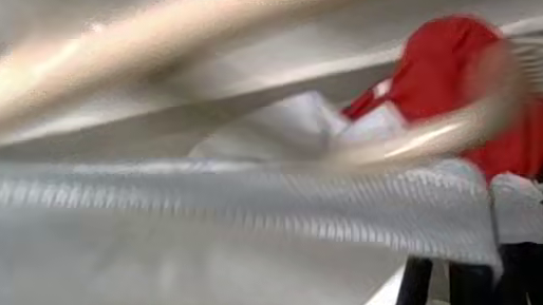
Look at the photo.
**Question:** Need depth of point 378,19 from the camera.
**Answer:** It's 80.0 cm away.

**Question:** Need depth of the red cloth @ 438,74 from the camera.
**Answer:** It's 46.6 cm away.

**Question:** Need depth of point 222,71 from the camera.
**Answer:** It's 97.2 cm away.

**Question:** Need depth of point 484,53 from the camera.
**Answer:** It's 47.0 cm away.

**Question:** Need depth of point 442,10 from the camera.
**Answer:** It's 77.8 cm away.

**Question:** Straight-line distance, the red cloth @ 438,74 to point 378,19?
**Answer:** My estimate is 34.9 cm.

